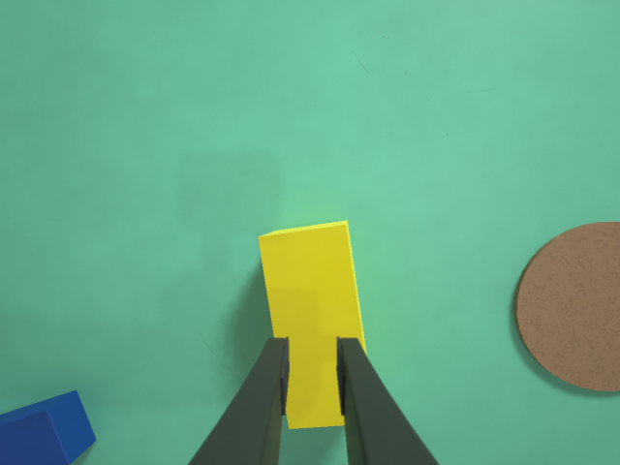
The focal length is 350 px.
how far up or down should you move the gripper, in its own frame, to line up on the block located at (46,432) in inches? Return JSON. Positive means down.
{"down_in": 4.3}
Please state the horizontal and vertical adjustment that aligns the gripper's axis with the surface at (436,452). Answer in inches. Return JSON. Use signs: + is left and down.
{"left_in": -3.0, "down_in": 4.6}
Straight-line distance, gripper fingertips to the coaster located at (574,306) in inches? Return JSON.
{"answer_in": 6.5}
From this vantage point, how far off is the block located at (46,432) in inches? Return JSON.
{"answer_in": 8.6}
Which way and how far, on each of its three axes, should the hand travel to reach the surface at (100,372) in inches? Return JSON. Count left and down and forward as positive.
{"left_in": 5.7, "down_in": 3.4, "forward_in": 4.1}
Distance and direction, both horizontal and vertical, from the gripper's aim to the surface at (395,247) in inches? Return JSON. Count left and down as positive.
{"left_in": -1.9, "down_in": -0.2}
